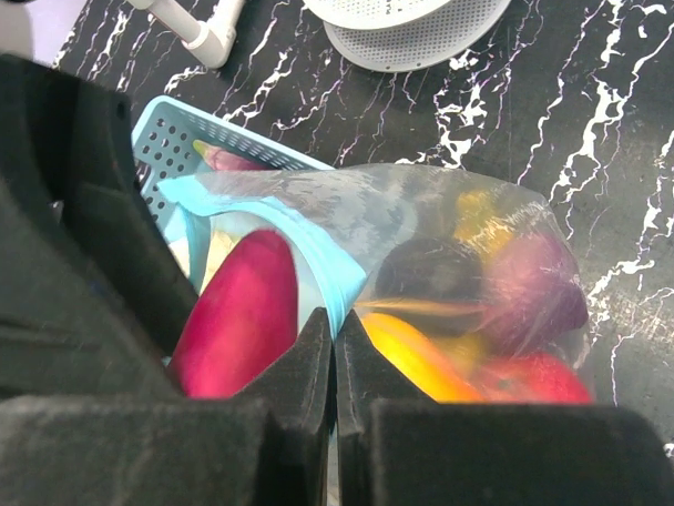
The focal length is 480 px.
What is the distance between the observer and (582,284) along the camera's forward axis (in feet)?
1.144

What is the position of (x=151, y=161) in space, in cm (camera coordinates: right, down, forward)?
(-19.1, -9.4, 49.5)

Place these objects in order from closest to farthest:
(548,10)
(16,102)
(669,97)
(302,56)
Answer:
(16,102), (669,97), (548,10), (302,56)

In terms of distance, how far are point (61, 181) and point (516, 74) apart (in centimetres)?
36.3

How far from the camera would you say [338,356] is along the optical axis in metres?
0.105

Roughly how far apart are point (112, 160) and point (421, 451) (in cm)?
18.3

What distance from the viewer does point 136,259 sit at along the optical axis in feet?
0.611

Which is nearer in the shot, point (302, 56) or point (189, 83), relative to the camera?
point (302, 56)

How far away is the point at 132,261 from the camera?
0.186m

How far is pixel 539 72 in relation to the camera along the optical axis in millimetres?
398

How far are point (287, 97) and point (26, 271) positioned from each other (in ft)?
1.311

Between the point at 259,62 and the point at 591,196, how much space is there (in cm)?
36.4

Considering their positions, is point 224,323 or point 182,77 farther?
point 182,77

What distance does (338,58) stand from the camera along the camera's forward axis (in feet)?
1.590

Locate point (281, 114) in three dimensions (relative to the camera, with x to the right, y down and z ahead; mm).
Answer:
(-58, -143, 498)

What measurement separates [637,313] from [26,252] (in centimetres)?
35.9

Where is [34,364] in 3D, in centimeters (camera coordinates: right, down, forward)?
(-9.1, 3.4, 14.5)

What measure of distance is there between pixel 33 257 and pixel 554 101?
15.13 inches

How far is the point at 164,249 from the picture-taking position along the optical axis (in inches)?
7.46

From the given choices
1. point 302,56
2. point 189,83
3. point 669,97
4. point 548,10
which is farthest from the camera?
point 189,83

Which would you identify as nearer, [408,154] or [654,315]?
[654,315]

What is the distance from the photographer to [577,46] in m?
0.391

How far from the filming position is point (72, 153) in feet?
0.600
